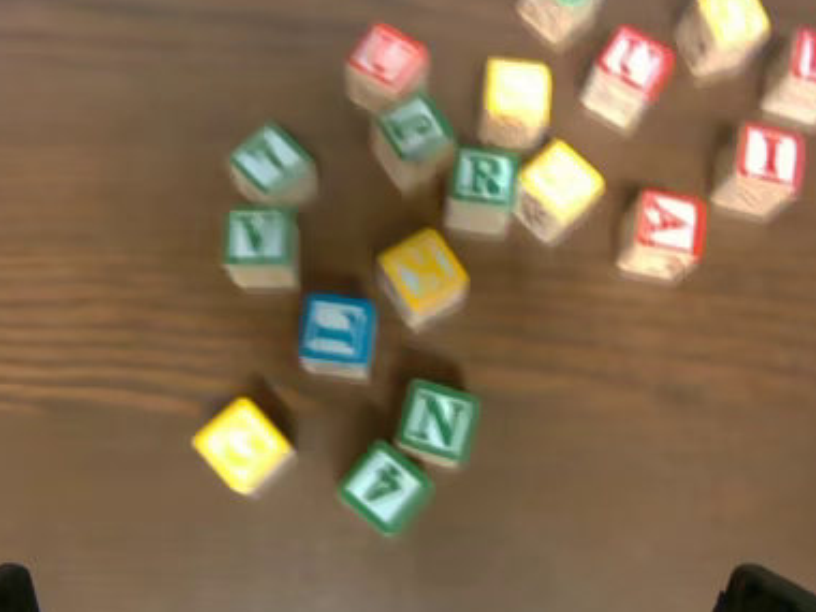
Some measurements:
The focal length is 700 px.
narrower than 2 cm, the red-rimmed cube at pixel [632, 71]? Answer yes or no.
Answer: No.
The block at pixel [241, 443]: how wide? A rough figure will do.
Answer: 3 cm.
